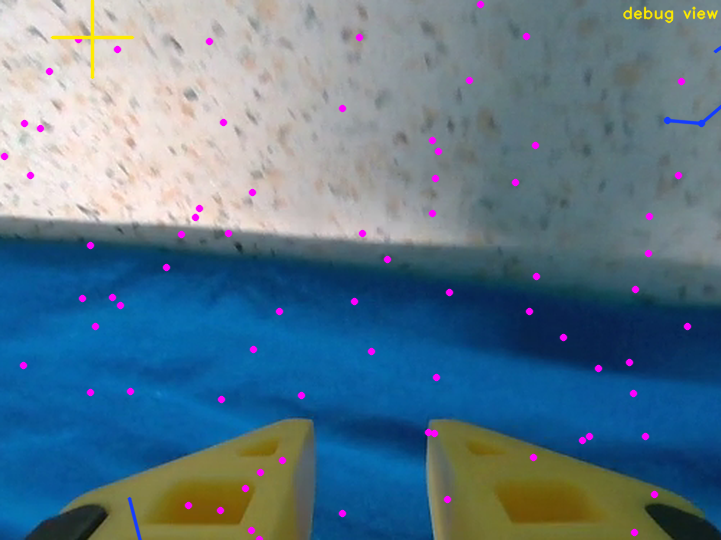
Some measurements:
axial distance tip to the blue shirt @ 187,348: 4.2 cm
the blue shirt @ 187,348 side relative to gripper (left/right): Left
